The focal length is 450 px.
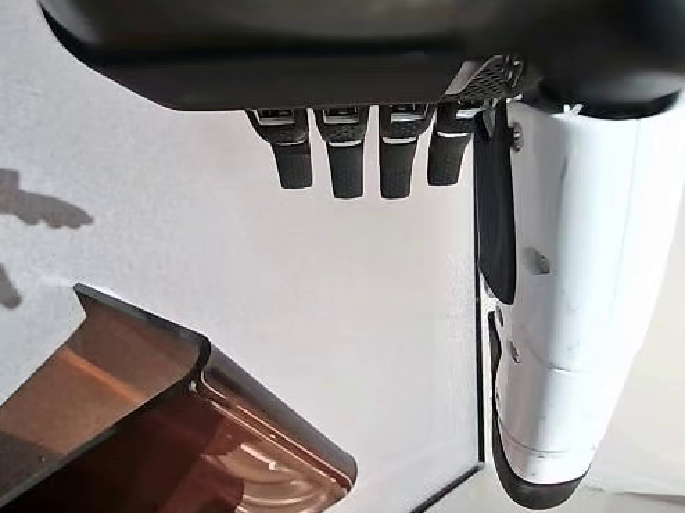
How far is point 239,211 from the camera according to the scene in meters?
0.825

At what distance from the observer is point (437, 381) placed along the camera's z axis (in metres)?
1.401

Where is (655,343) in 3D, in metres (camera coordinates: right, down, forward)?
(0.972, 0.270, 1.362)

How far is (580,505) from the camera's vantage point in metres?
1.263

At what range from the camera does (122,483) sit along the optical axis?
0.416 meters

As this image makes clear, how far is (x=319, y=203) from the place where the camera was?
0.989 metres

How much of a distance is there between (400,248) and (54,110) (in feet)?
2.801

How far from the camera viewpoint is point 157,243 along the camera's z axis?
0.710 metres

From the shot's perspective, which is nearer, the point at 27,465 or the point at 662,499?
the point at 27,465

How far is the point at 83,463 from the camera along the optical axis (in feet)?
1.288

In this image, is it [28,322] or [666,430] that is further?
[666,430]

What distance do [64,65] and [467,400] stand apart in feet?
4.774

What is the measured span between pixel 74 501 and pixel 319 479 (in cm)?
22.8

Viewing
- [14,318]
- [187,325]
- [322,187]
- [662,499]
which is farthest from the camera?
[662,499]

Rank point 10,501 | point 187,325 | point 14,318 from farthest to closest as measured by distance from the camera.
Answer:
1. point 187,325
2. point 14,318
3. point 10,501

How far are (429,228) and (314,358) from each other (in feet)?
1.981

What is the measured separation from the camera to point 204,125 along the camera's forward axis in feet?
2.524

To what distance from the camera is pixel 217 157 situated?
790mm

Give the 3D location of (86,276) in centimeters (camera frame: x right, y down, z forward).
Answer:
(-34.3, 2.6, 63.6)

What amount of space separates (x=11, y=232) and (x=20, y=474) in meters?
0.290

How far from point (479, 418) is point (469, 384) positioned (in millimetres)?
154

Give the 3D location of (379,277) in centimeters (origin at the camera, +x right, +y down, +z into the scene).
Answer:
(9.8, 5.6, 116.2)

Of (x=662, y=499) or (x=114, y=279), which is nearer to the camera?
(x=114, y=279)
